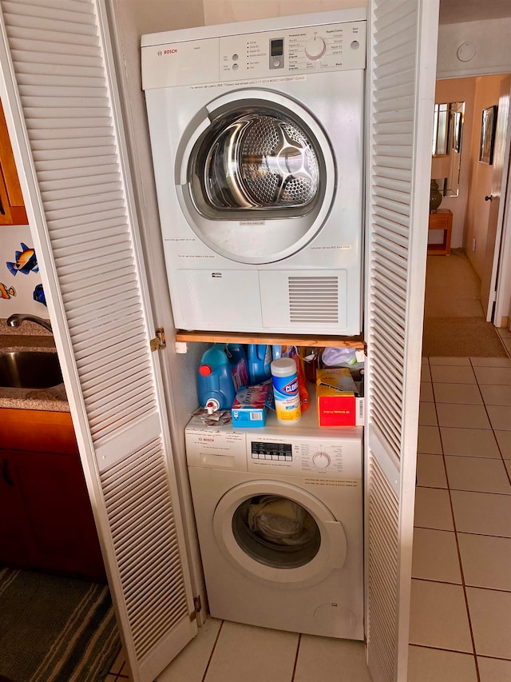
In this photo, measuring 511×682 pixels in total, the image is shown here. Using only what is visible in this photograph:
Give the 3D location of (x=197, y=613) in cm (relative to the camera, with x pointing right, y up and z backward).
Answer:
(-21, -97, -184)

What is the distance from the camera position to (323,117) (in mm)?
1281

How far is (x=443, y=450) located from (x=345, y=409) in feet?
4.63

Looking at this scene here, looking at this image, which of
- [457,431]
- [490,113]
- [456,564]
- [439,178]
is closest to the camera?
[456,564]

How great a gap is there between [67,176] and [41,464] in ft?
3.49

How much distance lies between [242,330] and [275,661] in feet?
3.69

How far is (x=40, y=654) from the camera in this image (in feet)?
5.84

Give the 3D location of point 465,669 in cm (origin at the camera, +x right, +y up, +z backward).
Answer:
(68, -106, -167)

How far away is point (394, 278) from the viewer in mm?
1178

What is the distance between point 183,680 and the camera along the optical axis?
1686 millimetres

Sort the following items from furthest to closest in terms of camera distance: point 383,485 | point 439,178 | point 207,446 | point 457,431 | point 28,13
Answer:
point 439,178 → point 457,431 → point 207,446 → point 383,485 → point 28,13

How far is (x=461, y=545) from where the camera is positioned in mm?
2139

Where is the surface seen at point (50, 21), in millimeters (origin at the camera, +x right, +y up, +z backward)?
(-447, 695, -1127)

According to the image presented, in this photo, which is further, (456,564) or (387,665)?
(456,564)

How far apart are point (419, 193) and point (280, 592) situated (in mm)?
1378

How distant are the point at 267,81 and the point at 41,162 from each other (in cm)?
58

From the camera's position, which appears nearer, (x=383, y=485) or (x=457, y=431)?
(x=383, y=485)

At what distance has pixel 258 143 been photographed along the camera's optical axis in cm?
148

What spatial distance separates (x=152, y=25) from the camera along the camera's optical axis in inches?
56.2

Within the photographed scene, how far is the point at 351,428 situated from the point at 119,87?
113 cm

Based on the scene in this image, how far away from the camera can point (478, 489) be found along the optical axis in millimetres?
2430

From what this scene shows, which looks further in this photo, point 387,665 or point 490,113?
point 490,113

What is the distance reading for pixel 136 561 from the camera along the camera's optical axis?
1.56 meters
